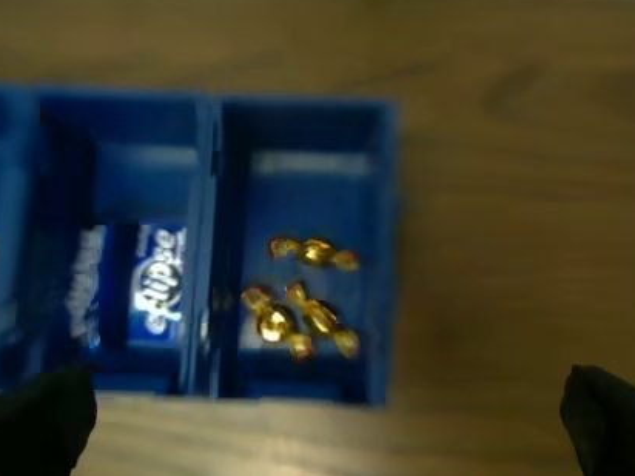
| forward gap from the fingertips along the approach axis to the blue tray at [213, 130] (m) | 0.142 |
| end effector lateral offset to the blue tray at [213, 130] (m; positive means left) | +0.066 |
